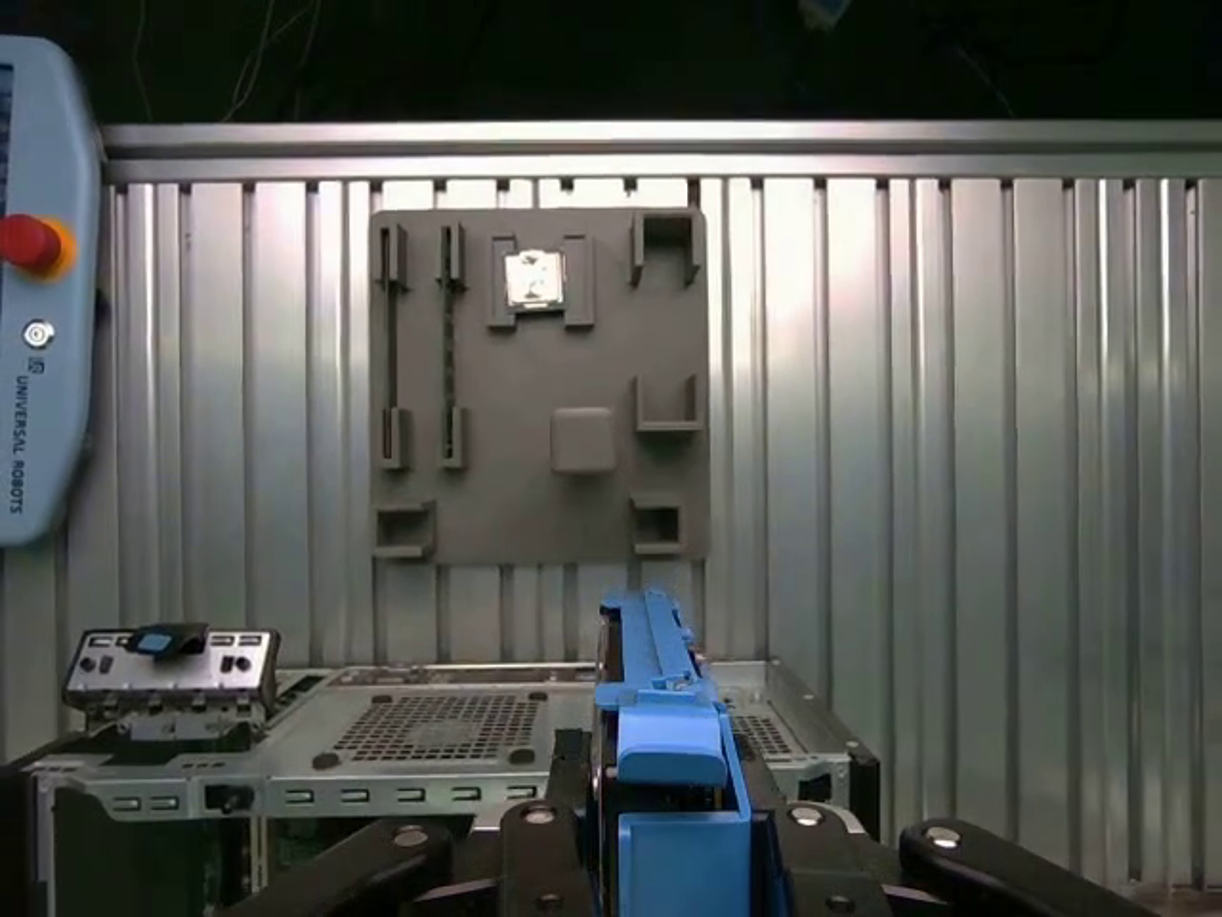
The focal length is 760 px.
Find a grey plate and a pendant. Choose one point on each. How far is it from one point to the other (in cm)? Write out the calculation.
Grey plate: pixel (535, 381), depth ≈ 45.9 cm
Pendant: pixel (41, 287), depth ≈ 42.8 cm
Offset in the image plane ≈ 28.6 cm
Depth offset = 45.9 - 42.8 = 3.1 cm
Straight-line distance = √(offset in the image plane² + depth offset²) = √(28.6² + 3.1²) = 28.8 cm
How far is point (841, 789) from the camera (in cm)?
30.2
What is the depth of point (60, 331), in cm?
42.9
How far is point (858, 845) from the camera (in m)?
0.109
